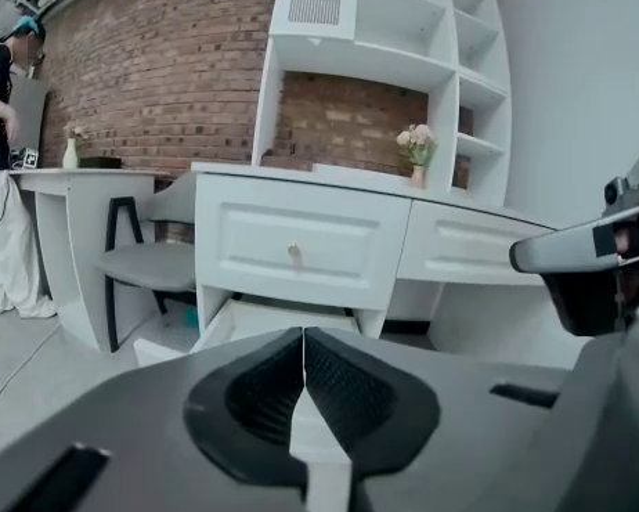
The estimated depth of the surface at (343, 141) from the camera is 89.2 cm.
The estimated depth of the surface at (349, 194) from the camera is 33.5 cm.
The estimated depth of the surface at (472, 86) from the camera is 58.3 cm.
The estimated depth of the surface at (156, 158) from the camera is 86.7 cm.
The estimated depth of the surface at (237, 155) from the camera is 89.5 cm.
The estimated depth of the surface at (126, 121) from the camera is 77.2 cm.
